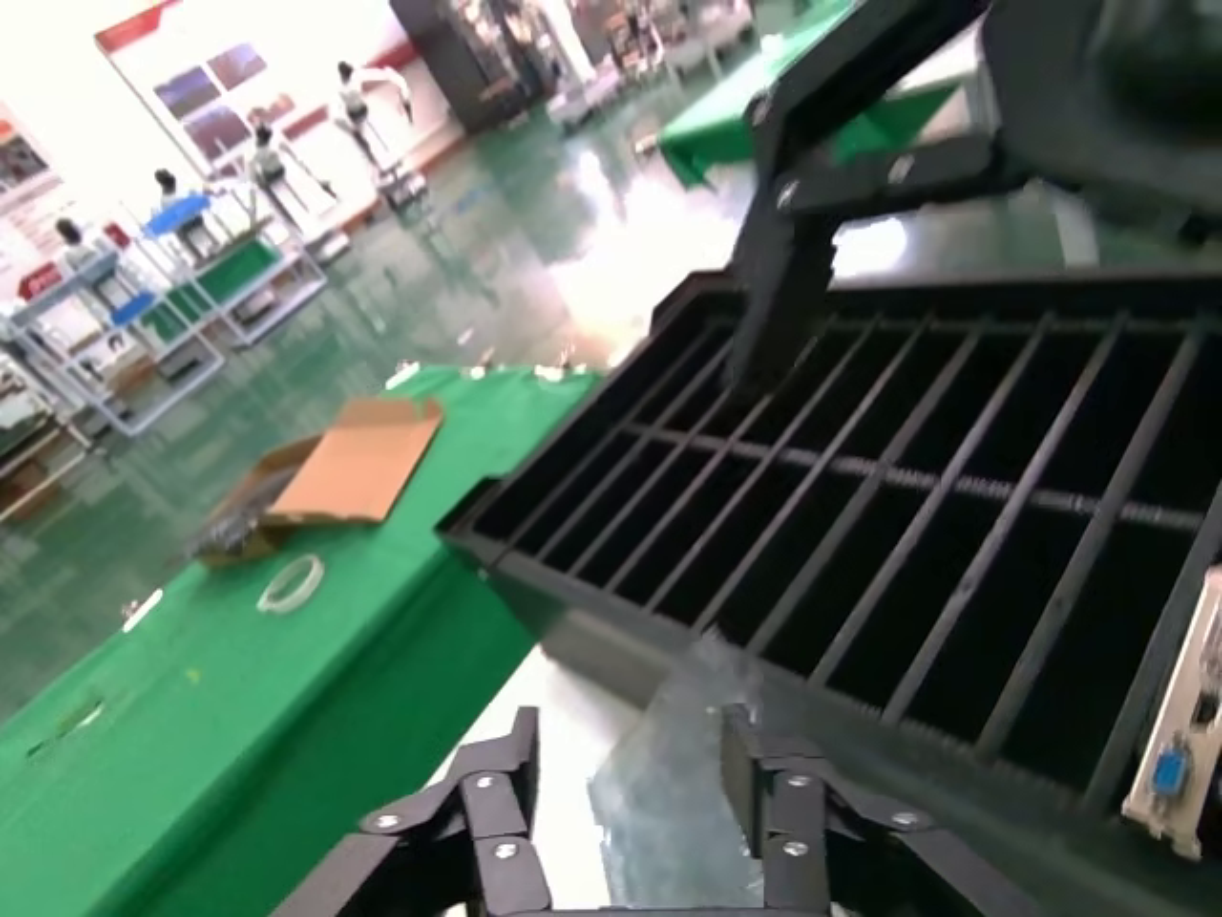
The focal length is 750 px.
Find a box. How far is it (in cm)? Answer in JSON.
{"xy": [350, 472], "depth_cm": 110.0}
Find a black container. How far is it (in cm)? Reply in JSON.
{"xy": [957, 535], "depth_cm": 39.4}
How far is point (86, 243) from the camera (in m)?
5.52
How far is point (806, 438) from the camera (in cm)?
49.2
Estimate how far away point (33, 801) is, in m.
0.89
